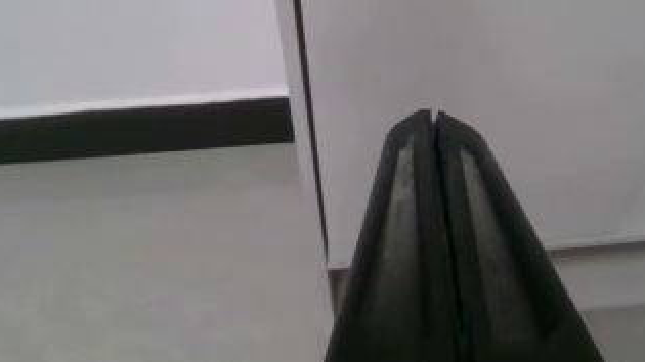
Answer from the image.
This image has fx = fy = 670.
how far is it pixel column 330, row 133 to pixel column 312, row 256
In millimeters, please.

Best guess: 290 mm.

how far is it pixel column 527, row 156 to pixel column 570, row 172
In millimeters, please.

Best guess: 39 mm.

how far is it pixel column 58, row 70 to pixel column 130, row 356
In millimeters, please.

Best guess: 277 mm.

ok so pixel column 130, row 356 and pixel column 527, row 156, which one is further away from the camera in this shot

Pixel column 130, row 356 sits farther back.

